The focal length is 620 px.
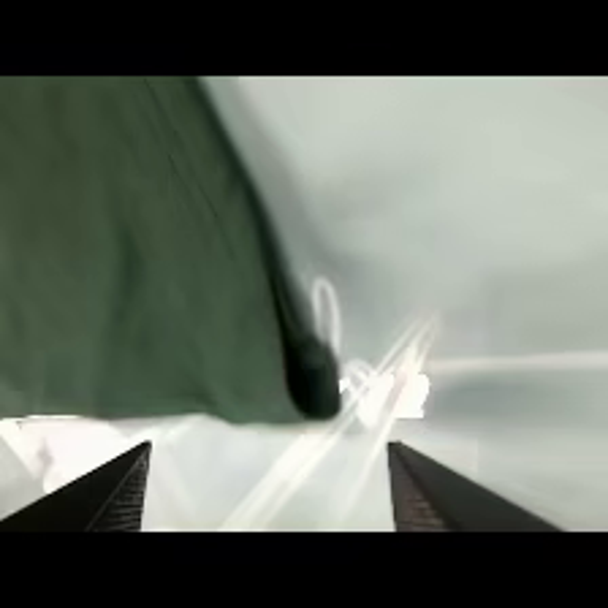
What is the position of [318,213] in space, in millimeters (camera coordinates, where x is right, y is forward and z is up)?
(14, 161, 32)

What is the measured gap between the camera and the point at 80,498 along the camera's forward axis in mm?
148

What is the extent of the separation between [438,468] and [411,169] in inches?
3.16

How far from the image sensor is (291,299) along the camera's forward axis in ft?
0.607

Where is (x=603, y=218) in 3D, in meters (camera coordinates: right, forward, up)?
(0.067, 0.123, 0.024)

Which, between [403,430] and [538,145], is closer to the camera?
[538,145]

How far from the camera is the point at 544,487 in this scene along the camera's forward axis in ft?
0.556

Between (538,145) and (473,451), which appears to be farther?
(473,451)

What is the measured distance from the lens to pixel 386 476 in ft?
0.672

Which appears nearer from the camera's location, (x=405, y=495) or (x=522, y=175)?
(x=522, y=175)

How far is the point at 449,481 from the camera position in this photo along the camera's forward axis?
160mm

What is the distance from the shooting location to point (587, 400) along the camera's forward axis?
148mm

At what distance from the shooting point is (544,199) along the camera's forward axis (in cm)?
12.8

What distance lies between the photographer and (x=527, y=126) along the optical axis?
0.400 ft

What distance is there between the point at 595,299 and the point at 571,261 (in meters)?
0.010

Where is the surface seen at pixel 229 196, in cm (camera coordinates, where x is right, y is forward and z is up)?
(-1.0, 17.6, 4.0)

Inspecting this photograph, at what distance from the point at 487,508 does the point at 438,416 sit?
0.038 metres

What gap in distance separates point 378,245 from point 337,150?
2.6 centimetres

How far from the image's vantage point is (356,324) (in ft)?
0.576
